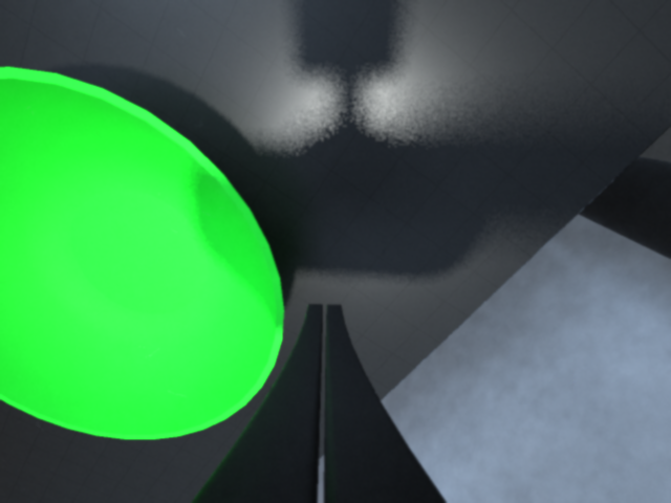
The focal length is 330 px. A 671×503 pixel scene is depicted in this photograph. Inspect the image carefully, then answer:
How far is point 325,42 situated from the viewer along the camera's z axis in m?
0.136

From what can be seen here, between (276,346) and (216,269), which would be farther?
(216,269)

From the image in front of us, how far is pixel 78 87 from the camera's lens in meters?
0.105

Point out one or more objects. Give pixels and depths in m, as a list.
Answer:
- bowl (124,268): 0.178 m

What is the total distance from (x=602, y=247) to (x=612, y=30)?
537mm

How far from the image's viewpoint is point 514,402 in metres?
0.528

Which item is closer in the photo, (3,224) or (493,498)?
(3,224)

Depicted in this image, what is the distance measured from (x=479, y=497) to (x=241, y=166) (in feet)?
1.903

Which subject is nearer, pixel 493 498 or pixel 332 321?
pixel 332 321

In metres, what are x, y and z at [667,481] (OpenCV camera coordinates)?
(0.332, 0.230, 0.335)

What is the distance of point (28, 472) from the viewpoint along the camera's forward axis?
26.1 cm

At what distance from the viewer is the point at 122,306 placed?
18.8 centimetres

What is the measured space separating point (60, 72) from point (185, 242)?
0.088 meters

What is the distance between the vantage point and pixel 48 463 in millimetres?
255

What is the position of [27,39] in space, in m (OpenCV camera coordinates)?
(-0.129, -0.089, 0.141)

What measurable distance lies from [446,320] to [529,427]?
42.8 centimetres

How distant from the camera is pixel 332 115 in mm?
147

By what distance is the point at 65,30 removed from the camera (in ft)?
0.455
